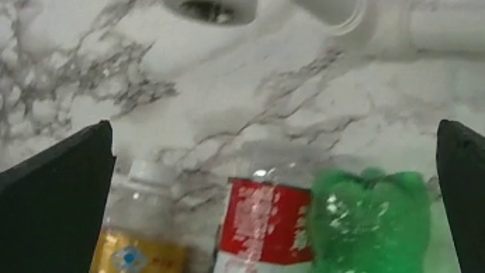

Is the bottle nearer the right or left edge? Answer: right
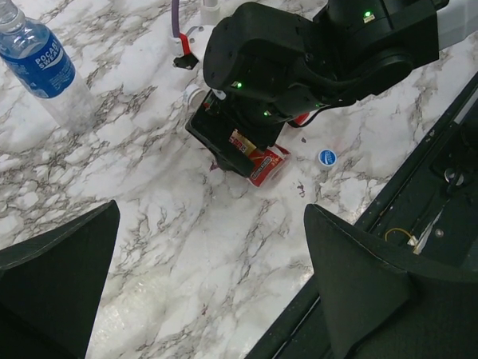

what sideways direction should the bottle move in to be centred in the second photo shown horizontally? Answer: right
